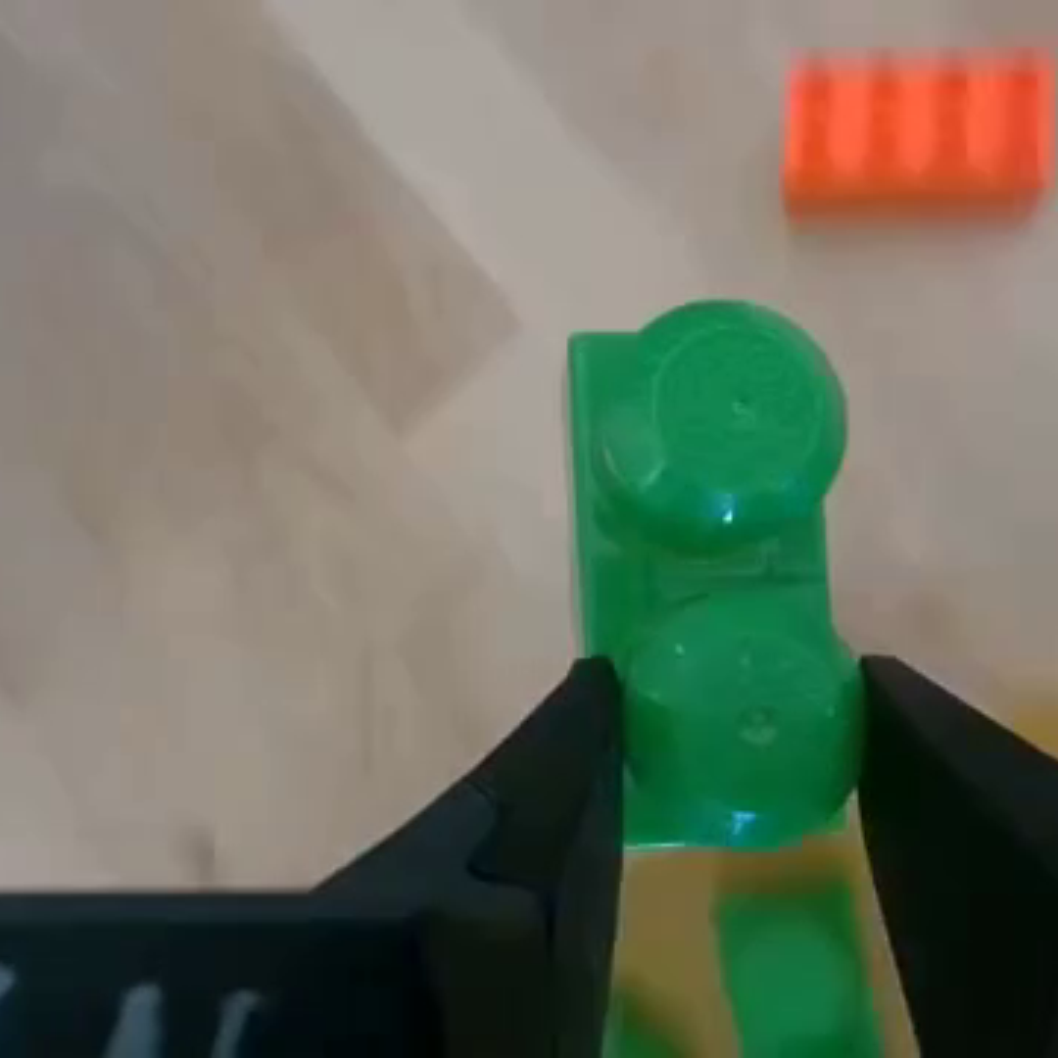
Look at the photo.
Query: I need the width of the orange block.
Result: 1.3 in
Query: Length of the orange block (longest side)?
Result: 2.4 in
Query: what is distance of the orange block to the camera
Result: 8.7 in
